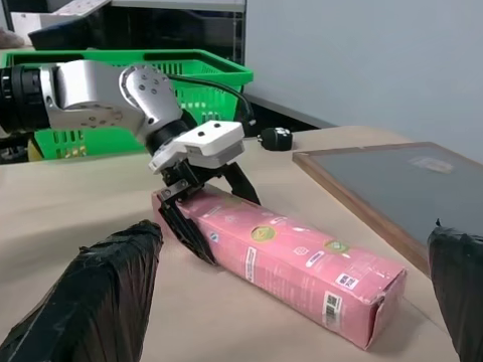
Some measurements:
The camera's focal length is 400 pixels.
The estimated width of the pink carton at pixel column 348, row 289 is 6.3 cm.
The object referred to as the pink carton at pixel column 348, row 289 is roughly 21.0 cm long.
